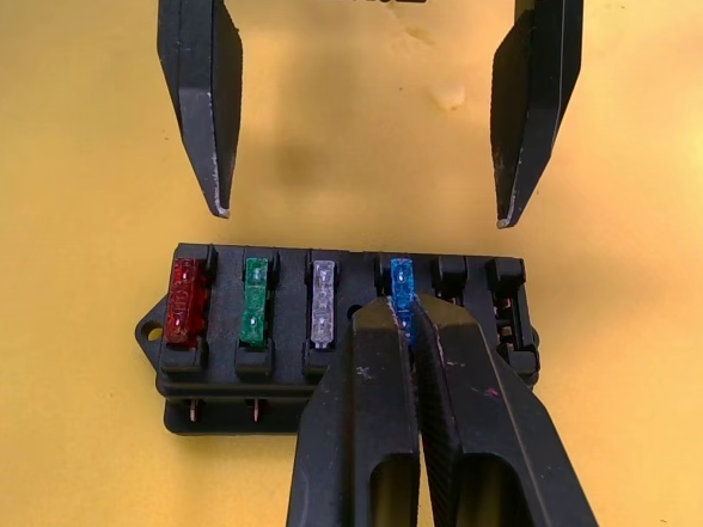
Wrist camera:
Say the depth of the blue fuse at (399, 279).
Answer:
Roughly 116 mm from the viewpoint.
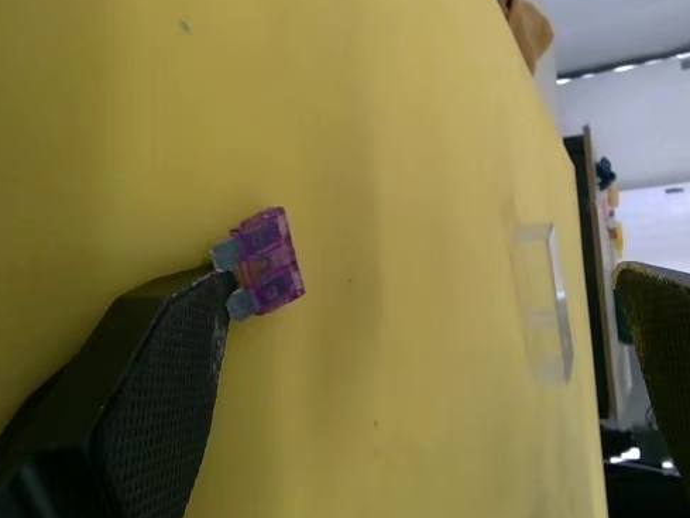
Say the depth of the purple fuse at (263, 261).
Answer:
Roughly 102 mm from the viewpoint.
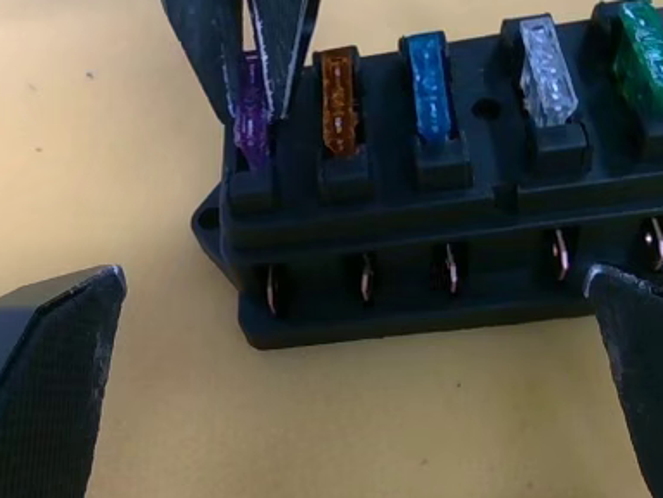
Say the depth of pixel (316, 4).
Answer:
Roughly 95 mm from the viewpoint.
